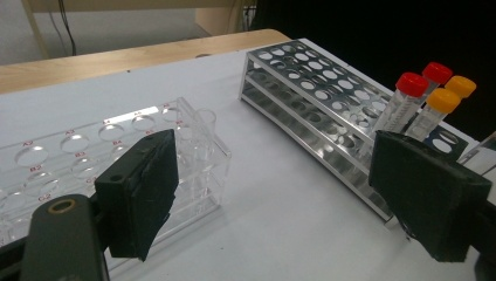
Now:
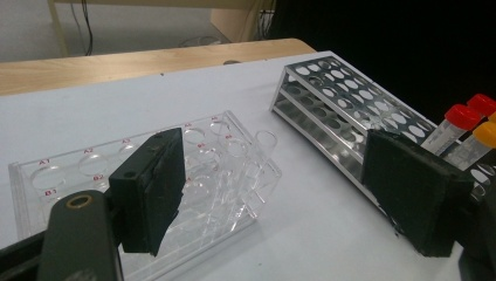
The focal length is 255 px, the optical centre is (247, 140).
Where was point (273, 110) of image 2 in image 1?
[241, 99]
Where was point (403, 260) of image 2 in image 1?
[371, 235]
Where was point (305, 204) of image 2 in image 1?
[272, 187]
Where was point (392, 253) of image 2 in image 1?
[361, 229]
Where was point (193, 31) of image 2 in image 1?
[178, 32]
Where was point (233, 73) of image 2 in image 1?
[203, 65]
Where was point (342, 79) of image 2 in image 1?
[306, 61]
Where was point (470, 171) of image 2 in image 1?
[432, 141]
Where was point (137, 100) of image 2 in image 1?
[101, 97]
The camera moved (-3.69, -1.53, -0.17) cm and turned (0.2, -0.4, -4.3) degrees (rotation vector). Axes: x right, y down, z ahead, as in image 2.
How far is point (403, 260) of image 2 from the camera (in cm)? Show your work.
In image 1: (371, 235)
Lens distortion: small
With the camera's turn undone = (371, 235) rotated by (-0.2, 0.4, 4.3) degrees = (366, 245)
Shift in x = 366 - 403 = -37 px
Pixels from centre = 366 - 247 = 119 px
Depth = (focal length × move right - pixels from centre × move ahead) / shift = (255 × (-3.69) - 119 × (-0.17)) / (-37) = (-940.95 - (-20.23)) / (-37) = -920.72 / (-37) = 24.9 cm
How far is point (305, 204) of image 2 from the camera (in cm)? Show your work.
In image 1: (272, 187)
Lens distortion: small
With the camera's turn undone = (272, 187) rotated by (-0.2, 0.4, 4.3) degrees = (270, 190)
Shift in x = 270 - 305 = -35 px
Pixels from centre = 270 - 247 = 23 px
Depth = (focal length × move right - pixels from centre × move ahead) / shift = (255 × (-3.69) - 23 × (-0.17)) / (-35) = (-940.95 - (-3.91)) / (-35) = -937.04 / (-35) = 26.8 cm
